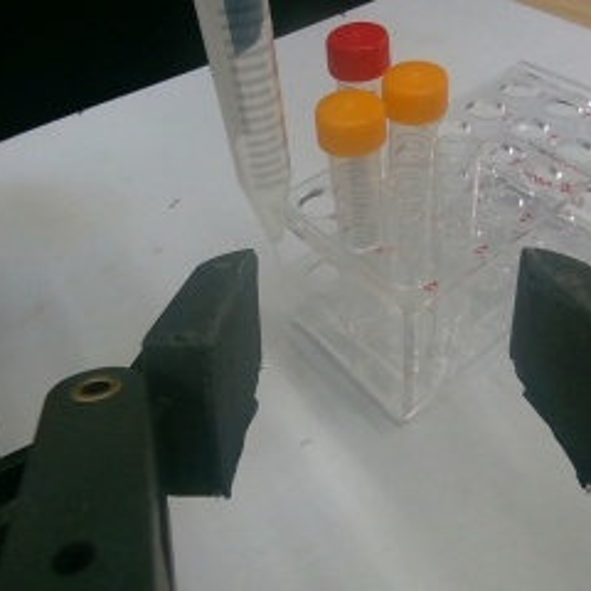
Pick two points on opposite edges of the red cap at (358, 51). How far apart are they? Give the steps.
Physical size ≈ 1.9 cm
Edge pixels: (328, 51), (387, 51)
Size in pixels = 387 − 328 = 59 px
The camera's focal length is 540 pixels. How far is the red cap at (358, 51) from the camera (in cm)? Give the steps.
Distance = focal length × physical size ÷ size in pixels = 540 × 1.9 ÷ 59 = 17.4 cm
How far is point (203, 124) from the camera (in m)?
0.383
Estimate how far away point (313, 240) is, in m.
0.195
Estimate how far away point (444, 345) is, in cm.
22.4
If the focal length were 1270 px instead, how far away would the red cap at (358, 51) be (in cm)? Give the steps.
Distance = focal length × physical size ÷ size in pixels = 1270 × 1.9 ÷ 59 = 40.9 cm
